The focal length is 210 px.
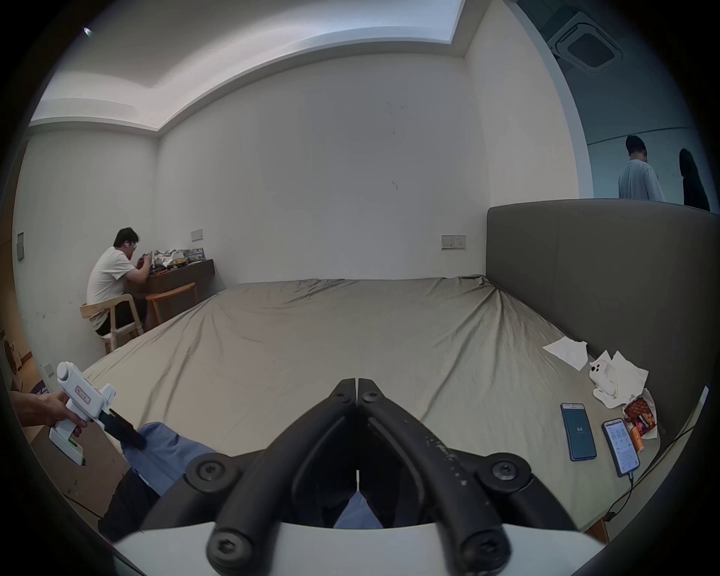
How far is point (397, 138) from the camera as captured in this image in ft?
3.942

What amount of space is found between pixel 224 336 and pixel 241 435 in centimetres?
54.4

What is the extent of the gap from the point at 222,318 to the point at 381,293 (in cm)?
87.3

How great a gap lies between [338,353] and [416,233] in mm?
1035

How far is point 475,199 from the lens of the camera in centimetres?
125.1

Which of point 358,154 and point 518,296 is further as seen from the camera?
point 358,154

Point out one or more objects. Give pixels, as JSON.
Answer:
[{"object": "grey headboard", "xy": [599, 273]}]

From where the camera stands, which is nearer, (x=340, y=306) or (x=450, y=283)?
(x=340, y=306)

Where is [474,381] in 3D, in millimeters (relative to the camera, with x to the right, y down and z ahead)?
(292, 237, 458)

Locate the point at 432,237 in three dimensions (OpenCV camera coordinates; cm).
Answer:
(49.6, -34.6, 137.2)

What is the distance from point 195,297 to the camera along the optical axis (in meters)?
1.344

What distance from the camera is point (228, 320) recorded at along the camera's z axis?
36.30 inches

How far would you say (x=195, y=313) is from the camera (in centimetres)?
101.6

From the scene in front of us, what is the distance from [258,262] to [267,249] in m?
0.139

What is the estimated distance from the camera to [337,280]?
58.92 inches

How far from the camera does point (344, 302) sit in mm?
1083

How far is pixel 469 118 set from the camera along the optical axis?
3.519 ft
